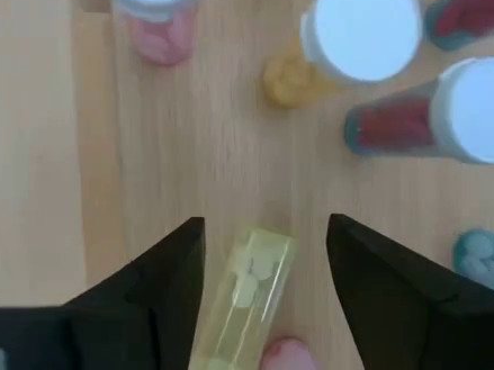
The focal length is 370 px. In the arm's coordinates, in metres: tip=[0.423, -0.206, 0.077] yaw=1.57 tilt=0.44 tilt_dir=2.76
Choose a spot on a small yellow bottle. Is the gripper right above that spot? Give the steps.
Small yellow bottle: pixel (252, 286)
Spot straight below the gripper: (244, 221)
Offset right in the image ≈ 0.003 m
Offset up in the image ≈ -0.025 m
Image right, in the arm's axes = (cos(yaw), sin(yaw)) = (cos(1.57), sin(1.57)) = (0.001, 1.000)
Image up, in the arm's axes = (-sin(yaw), cos(yaw)) = (-1.000, 0.001)
Move = offset right · image right + offset up · image up = 0.003 · (0.001, 1.000) + (-0.025) · (-1.000, 0.001) = (0.025, 0.003) m
New position = tip + move = (0.423, -0.206) + (0.025, 0.003) = (0.448, -0.203) m
Length of the move = √(0.025² + 0.003²) = 0.025 m
Lined up (within 0.02 m)? 0.025 ≥ 0.02, so no
